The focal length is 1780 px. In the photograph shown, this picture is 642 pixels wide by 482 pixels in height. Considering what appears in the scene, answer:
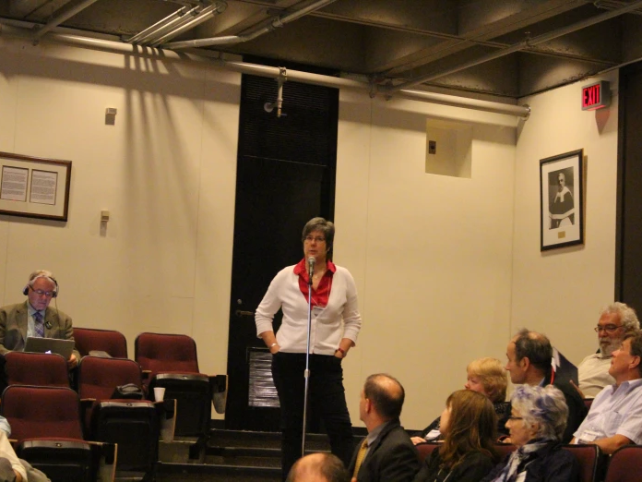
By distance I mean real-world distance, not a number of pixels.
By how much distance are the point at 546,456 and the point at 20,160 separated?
25.5 ft

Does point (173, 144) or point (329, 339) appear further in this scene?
point (173, 144)

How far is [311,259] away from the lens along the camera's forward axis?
29.9 ft

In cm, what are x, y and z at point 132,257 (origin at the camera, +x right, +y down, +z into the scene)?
(-147, 13, 1386)

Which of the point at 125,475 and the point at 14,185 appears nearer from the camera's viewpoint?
the point at 125,475

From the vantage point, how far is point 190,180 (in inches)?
564

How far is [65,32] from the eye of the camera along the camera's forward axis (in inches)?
539

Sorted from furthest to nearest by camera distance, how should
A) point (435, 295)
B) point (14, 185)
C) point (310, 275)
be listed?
point (435, 295)
point (14, 185)
point (310, 275)

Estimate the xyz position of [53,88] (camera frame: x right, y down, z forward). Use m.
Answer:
(-2.04, -1.17, 13.62)

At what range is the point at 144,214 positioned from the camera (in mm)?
14007

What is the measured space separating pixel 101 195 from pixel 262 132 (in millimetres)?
1760

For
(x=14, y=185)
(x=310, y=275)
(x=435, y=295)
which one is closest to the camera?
(x=310, y=275)

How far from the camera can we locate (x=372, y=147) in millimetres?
15490

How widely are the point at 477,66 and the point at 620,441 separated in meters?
9.36

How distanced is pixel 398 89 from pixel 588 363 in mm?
5904

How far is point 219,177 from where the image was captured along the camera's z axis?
1450 centimetres

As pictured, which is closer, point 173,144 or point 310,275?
point 310,275

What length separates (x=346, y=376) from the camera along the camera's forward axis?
14913 mm

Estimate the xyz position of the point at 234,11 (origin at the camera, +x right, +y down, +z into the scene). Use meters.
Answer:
(-0.66, -1.76, 13.63)

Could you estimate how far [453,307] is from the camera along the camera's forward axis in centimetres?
1579

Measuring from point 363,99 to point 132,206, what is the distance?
2646 millimetres

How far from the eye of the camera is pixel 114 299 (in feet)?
45.0

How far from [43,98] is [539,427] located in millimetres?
7860
